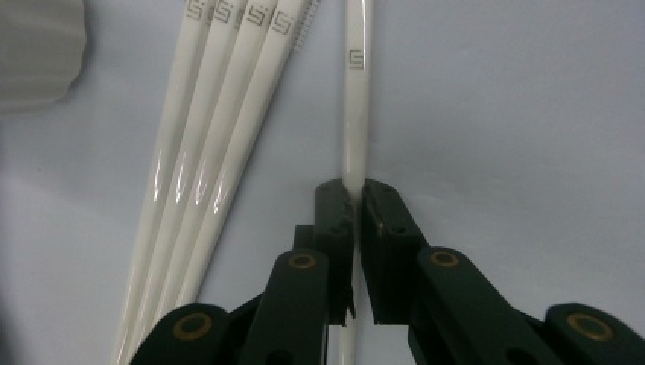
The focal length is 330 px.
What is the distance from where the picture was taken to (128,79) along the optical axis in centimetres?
10.2

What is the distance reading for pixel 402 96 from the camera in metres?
0.097

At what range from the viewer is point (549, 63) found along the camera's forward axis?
0.091m

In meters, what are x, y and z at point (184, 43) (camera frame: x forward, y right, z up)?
(0.094, -0.039, 0.040)

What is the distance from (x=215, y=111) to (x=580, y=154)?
4.32 inches

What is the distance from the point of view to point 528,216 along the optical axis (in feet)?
0.343

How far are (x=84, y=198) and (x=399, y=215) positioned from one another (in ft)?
0.356

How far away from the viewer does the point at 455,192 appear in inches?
4.10

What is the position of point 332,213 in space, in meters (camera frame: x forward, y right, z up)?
(0.077, 0.002, -0.007)

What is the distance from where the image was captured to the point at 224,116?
99mm

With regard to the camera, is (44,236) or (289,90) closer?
(289,90)

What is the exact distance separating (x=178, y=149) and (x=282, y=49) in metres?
0.045

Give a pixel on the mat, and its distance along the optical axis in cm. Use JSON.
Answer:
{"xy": [517, 98], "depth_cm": 9.4}

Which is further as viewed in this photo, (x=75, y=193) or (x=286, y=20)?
(x=75, y=193)

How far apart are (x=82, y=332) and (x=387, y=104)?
148mm

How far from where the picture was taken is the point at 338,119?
10.0 cm

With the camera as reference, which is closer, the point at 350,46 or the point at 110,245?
the point at 350,46

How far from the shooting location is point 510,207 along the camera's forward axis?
10.4cm
